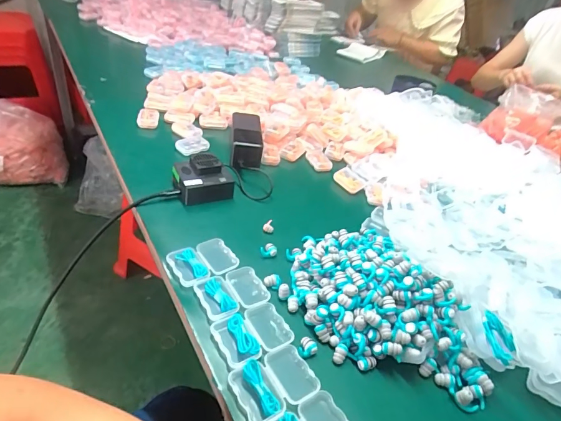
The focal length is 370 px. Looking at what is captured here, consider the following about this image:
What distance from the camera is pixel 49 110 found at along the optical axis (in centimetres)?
186.9

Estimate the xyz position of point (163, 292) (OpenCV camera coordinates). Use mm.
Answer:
(-403, 281, 1281)

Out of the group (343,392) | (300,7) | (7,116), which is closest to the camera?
(343,392)

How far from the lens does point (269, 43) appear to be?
3.762ft

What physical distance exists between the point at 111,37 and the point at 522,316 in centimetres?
127.7

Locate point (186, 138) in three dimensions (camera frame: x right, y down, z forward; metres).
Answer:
(-0.170, -0.129, 0.671)

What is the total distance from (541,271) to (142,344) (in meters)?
1.08

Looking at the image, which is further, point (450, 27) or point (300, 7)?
point (450, 27)

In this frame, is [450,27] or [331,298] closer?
[331,298]

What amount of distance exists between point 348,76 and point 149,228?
106.2 cm

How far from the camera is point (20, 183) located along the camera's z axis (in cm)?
160.4

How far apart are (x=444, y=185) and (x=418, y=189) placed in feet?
0.26

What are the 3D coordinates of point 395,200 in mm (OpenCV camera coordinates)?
(191, -16, 622)

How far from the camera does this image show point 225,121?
0.76m

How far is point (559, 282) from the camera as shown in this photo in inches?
18.94

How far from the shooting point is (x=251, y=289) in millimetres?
440

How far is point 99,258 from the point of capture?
1.39 metres

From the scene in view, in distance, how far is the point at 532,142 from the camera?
750 millimetres

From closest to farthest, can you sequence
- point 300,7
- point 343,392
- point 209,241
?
1. point 343,392
2. point 209,241
3. point 300,7

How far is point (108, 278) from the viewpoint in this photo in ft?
4.46

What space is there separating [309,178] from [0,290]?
45.61 inches

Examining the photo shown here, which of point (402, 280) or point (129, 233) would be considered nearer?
point (402, 280)

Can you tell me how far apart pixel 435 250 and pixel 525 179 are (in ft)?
1.00
